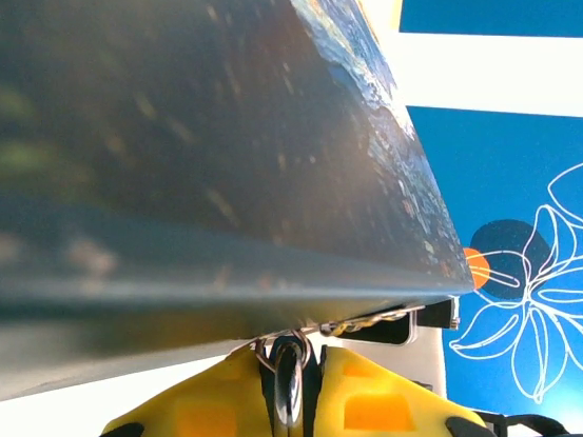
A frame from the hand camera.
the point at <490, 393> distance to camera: 0.567 meters
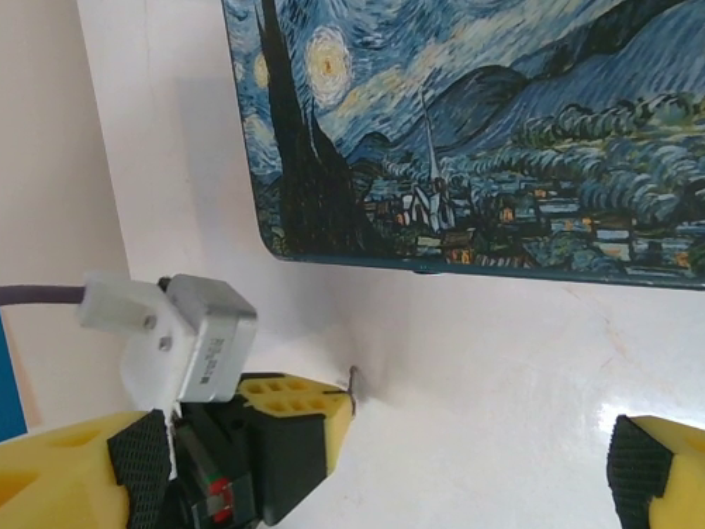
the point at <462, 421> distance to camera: 0.258 meters
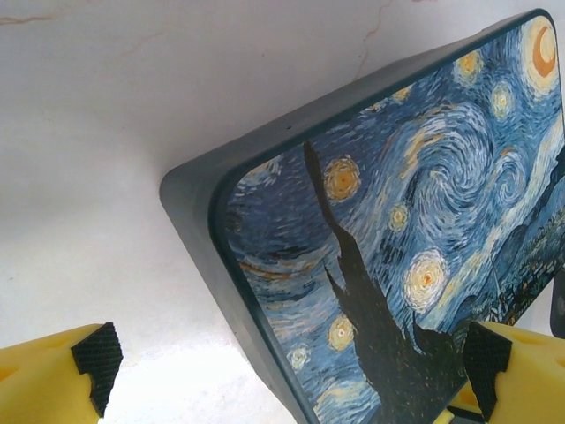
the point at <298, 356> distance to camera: 0.098 meters
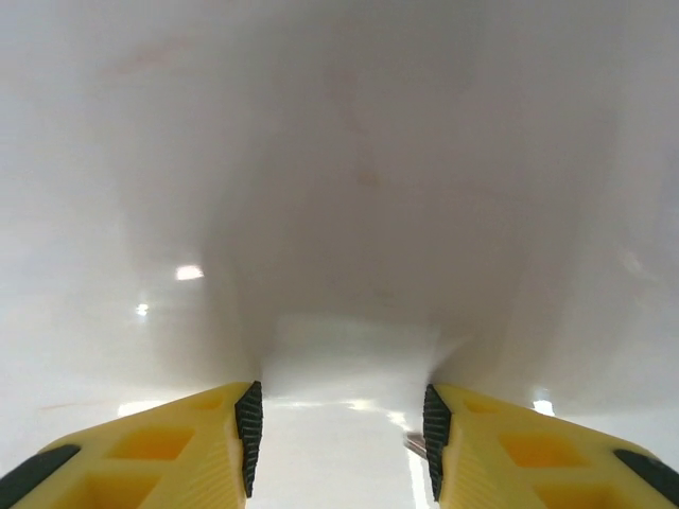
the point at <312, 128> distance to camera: 0.068 meters
